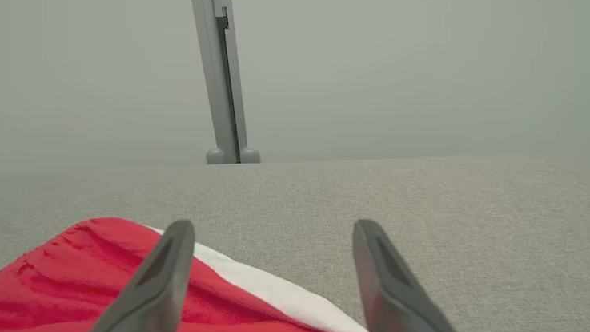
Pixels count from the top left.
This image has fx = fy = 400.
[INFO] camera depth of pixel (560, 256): 31.6 cm.
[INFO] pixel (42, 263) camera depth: 26.0 cm.
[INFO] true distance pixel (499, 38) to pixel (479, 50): 3.5 cm.
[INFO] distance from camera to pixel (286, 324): 22.7 cm.
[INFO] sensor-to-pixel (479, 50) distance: 72.4 cm.
